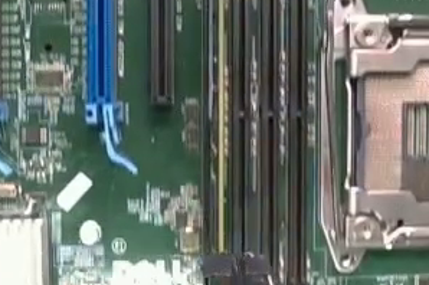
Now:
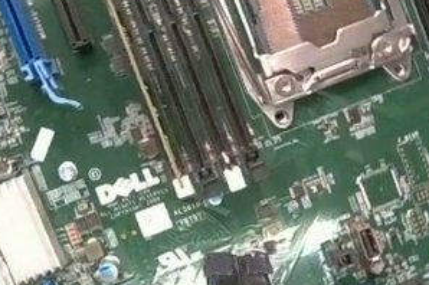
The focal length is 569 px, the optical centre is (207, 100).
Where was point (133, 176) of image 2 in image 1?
[159, 263]
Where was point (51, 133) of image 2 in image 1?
[88, 182]
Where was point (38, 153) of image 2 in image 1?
[65, 199]
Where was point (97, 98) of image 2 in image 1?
[154, 164]
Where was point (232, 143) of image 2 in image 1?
[282, 268]
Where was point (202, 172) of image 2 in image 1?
out of view
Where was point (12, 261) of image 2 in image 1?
out of view
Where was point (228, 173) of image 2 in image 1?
out of view
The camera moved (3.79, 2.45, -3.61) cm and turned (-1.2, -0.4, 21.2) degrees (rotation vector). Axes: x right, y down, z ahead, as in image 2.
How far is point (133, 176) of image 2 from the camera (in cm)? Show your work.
In image 1: (159, 263)
Lens distortion: small
With the camera's turn undone = (159, 263) rotated by (1.2, 0.4, -21.2) degrees = (223, 256)
Disparity in x = 223 − 133 = 90 px
Pixels from centre = 223 − 207 = 16 px
Depth = (focal length × move right − pixels from centre × move ahead) ÷ disparity = (569 × 3.79 − 16 × (-3.61)) ÷ 90 = (2156.51 − (-57.76)) ÷ 90 = 2214.27 ÷ 90 = 24.6 cm
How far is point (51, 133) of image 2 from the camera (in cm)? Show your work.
In image 1: (88, 182)
Lens distortion: small
With the camera's turn undone = (88, 182) rotated by (1.2, 0.4, -21.2) degrees = (128, 207)
Disparity in x = 128 − 51 = 77 px
Pixels from centre = 128 − 207 = -79 px
Depth = (focal length × move right − pixels from centre × move ahead) ÷ disparity = (569 × 3.79 − (-79) × (-3.61)) ÷ 77 = (2156.51 − 285.19) ÷ 77 = 1871.32 ÷ 77 = 24.3 cm
